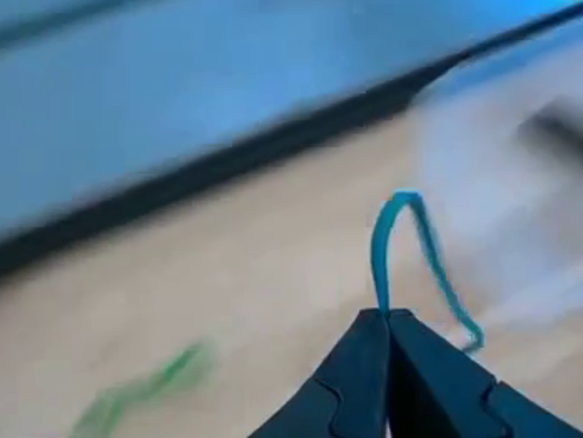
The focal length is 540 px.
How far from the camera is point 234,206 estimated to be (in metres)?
0.35

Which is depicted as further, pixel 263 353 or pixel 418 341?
pixel 263 353

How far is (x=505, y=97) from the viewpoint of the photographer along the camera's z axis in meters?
0.40

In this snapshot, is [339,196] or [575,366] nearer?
[575,366]

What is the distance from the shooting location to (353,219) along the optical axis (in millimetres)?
344

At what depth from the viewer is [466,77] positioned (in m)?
0.41

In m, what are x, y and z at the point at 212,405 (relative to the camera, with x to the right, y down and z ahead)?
(-0.041, 0.098, 0.284)

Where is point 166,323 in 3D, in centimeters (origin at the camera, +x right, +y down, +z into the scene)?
(-7.0, 5.9, 30.6)

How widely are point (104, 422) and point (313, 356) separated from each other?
0.11 metres

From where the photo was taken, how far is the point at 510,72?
16.29 inches

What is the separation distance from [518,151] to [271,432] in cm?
36.2

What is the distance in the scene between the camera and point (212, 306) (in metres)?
0.31

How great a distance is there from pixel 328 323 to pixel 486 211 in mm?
131

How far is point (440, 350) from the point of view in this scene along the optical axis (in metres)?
0.08

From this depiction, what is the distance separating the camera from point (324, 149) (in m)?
0.37

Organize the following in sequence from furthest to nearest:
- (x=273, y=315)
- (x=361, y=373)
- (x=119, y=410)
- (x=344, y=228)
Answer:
(x=344, y=228), (x=273, y=315), (x=119, y=410), (x=361, y=373)

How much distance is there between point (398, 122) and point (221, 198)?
137 millimetres

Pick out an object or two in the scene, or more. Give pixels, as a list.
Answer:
- thin blue band (383, 244)
